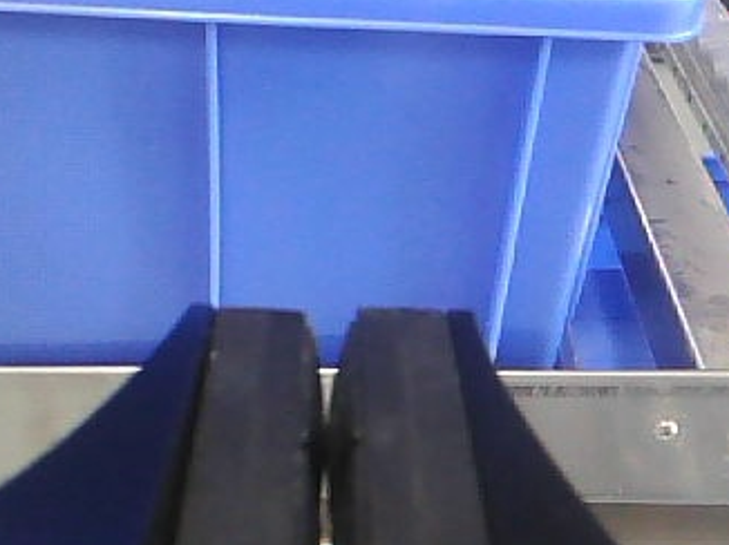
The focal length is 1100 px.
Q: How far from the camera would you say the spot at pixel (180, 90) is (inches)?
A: Somewhere near 13.2 in.
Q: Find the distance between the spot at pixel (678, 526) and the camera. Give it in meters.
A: 0.413 m.
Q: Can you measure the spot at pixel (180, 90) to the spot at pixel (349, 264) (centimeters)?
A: It comes to 8.8 cm.
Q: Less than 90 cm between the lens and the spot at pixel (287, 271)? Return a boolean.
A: true
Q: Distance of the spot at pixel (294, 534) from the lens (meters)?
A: Its depth is about 0.088 m.
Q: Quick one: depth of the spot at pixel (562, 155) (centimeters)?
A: About 36.7 cm.
